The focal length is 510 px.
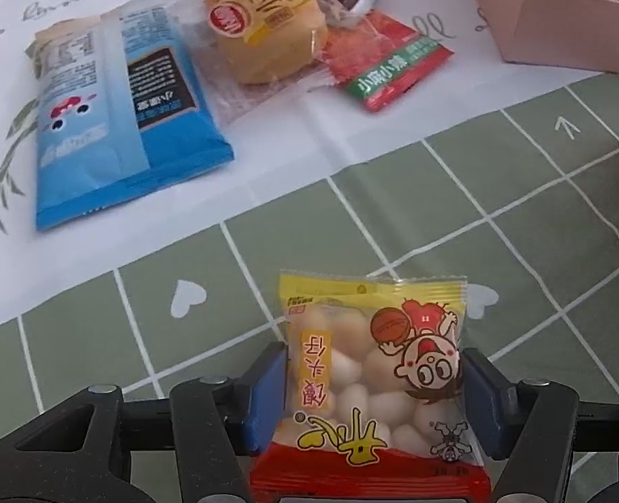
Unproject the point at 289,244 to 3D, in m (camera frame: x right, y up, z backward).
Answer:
(-0.007, 0.003, -0.192)

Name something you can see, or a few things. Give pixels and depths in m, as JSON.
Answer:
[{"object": "red-and-green sachet", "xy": [390, 67], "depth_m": 0.236}, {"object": "round bun", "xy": [267, 19], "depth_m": 0.213}, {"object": "flat blue wrapper", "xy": [118, 107], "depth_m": 0.216}, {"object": "table", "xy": [506, 223], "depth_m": 0.194}]

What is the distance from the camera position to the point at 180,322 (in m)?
0.18

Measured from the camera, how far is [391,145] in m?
0.22

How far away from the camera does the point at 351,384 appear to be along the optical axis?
0.14 metres

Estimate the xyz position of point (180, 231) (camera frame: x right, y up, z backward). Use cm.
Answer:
(-5.1, 0.8, -19.7)

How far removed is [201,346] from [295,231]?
0.06m

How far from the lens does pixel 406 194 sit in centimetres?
20.2

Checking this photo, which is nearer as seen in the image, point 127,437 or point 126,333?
point 127,437

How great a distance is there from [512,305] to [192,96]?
0.530 ft

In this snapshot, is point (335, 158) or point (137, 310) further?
point (335, 158)

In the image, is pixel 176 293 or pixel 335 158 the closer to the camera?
pixel 176 293

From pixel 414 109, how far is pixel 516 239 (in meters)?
0.08

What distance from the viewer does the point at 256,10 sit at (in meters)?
0.22

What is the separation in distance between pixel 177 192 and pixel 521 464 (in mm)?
173

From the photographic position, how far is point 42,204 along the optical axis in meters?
0.20

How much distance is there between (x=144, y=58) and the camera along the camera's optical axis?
0.23m

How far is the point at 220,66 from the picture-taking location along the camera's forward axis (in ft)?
0.75
